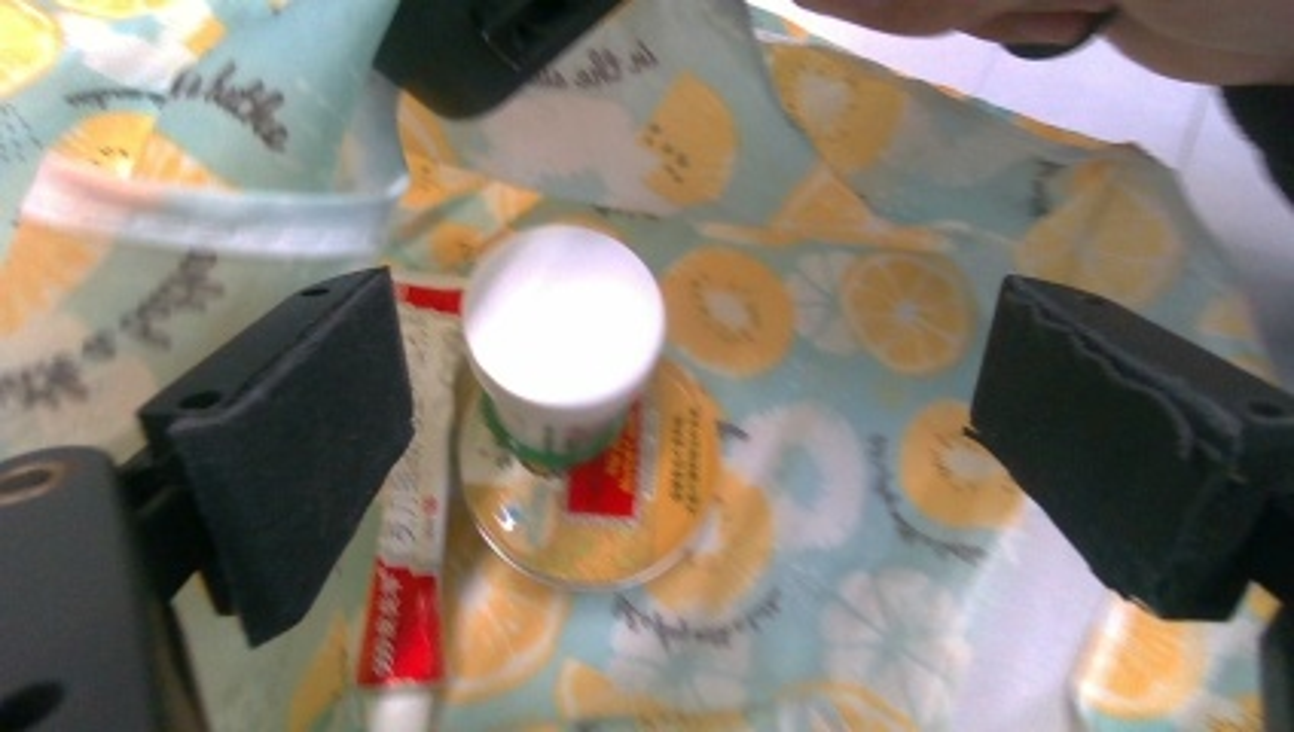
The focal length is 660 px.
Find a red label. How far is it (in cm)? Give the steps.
Pixel: (401, 660)
Edge pixels: (401, 568), (401, 684)
Apparent span = 684 - 568 = 116 px
Physical span: about 2.6 cm
Depth = focal length * physical span / apparent span = 660 * 2.6 / 116 = 14.8 cm
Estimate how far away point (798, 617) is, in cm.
19.0
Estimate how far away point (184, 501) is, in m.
0.061
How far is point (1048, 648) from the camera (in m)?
0.197
